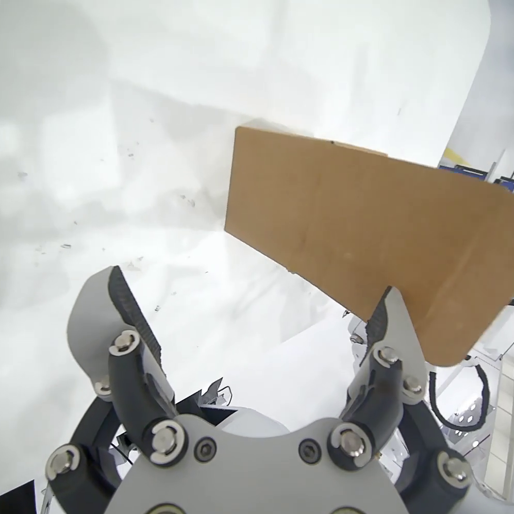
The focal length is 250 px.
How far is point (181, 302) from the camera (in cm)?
22.1
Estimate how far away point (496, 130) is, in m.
3.751
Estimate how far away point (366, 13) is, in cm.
19.9
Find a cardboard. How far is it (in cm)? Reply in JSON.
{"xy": [357, 221], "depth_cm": 12.6}
